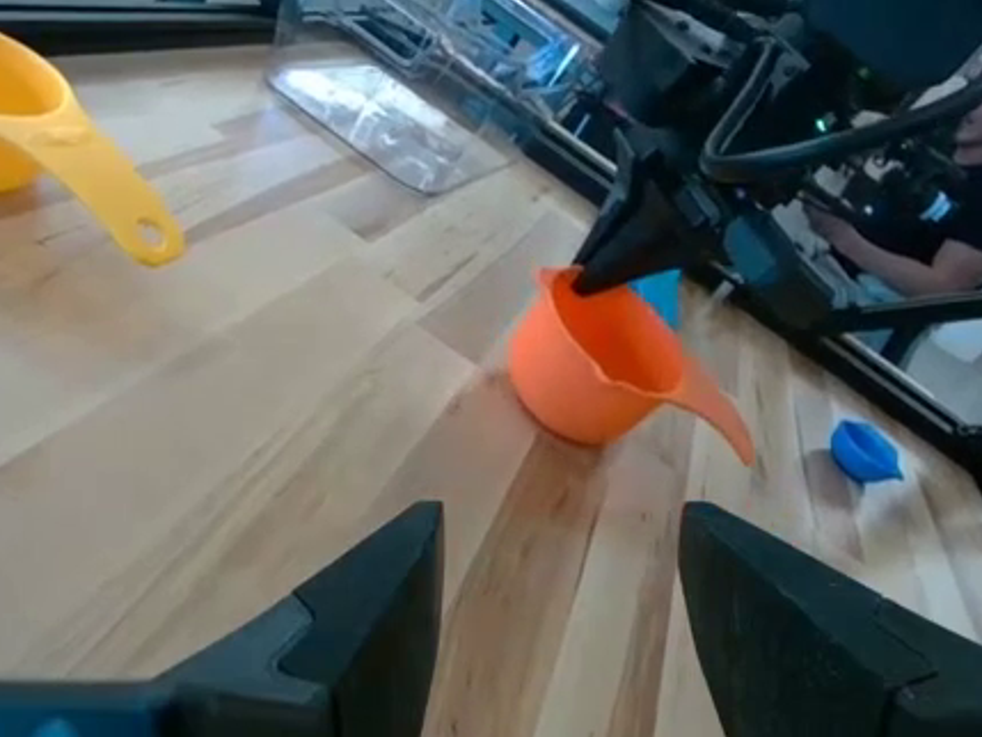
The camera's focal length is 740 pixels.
What translation, sideways and vertical only, points the jaws at the handle @ (58, 138)? Round it. Left by 17 cm and up by 6 cm
hmm, the orange cup... left of my hand or right? Right
From where this photo was taken, how far away is the handle @ (58, 138)? Round it. Approximately 27 cm
What distance along the pointing axis separates the jaws from the orange cup? Round it. Approximately 24 cm
